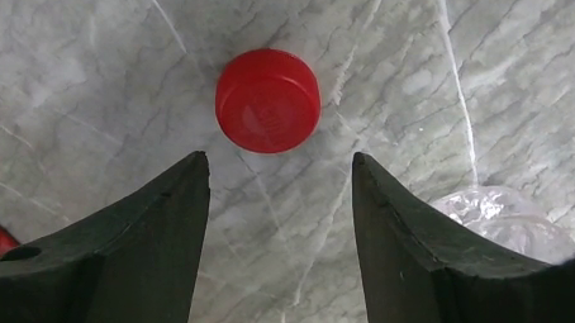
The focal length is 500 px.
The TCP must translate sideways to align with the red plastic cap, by 3 mm to the left.
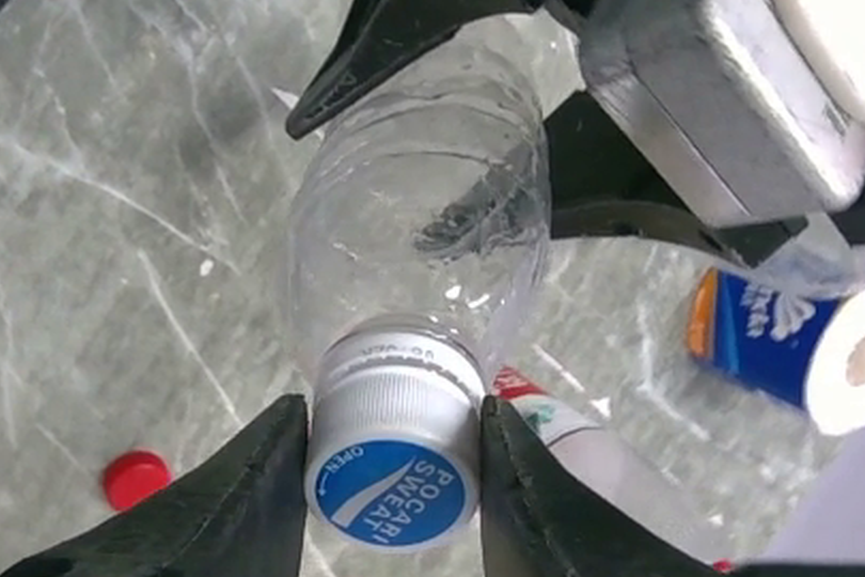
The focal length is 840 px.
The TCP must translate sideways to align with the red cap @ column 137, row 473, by 134 mm to the left.
